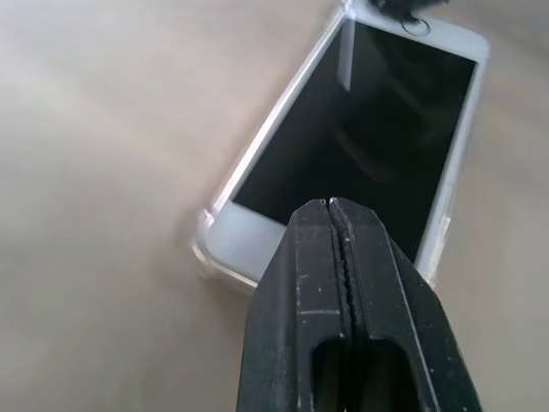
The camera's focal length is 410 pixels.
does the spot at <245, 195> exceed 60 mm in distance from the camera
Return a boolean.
true
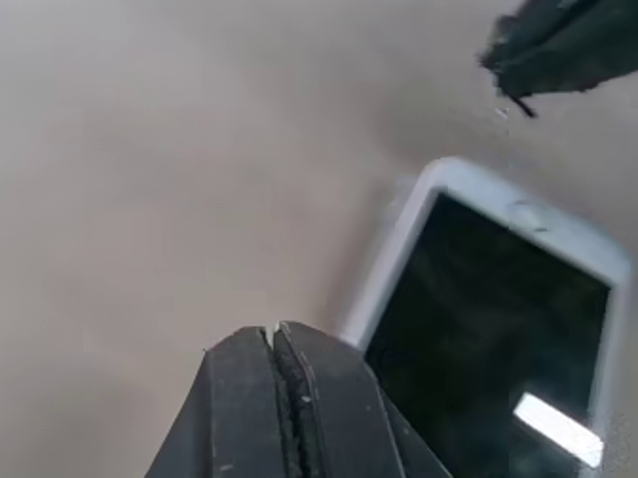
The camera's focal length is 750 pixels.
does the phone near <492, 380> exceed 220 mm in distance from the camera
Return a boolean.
false
